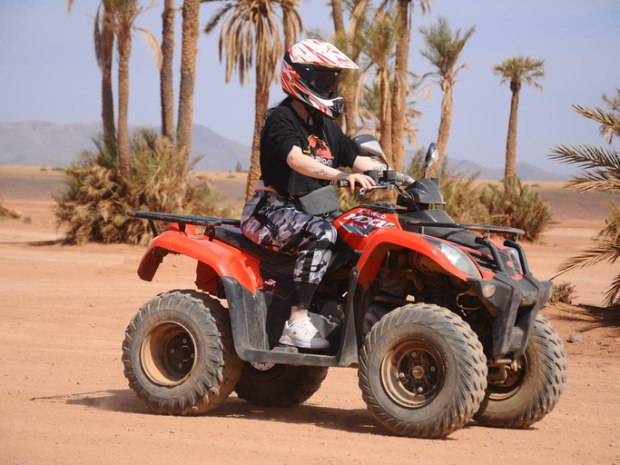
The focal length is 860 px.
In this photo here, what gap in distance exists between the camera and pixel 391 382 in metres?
5.70

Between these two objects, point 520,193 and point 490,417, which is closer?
point 490,417

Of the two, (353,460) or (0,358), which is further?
(0,358)

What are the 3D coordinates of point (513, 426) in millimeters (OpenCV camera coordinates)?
(1457, 1389, 6153)

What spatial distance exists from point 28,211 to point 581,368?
42.2 meters

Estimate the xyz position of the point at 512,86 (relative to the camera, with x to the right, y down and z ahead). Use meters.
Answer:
(9.69, -6.98, 41.13)

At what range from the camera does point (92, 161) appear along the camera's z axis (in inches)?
957

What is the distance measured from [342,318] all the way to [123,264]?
13.6 metres

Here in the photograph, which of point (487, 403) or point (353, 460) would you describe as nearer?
point (353, 460)

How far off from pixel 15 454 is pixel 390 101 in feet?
75.9

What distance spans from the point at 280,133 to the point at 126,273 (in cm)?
1220

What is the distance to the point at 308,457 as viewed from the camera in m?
5.08

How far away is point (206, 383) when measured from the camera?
6.31 meters

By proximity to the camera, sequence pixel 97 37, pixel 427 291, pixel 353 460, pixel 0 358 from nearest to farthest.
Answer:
pixel 353 460 < pixel 427 291 < pixel 0 358 < pixel 97 37

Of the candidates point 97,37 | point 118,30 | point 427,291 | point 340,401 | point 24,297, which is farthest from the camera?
point 97,37

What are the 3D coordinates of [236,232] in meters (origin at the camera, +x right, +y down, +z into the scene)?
(-0.57, 0.00, 6.72)

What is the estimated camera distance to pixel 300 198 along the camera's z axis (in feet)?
20.8

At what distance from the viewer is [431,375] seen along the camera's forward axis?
5635 millimetres

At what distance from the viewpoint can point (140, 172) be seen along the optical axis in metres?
22.8

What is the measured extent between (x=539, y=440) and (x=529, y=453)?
0.47 meters

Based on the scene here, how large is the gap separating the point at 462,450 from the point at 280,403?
7.01 ft

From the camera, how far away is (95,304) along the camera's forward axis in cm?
1351

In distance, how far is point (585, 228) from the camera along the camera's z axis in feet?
153
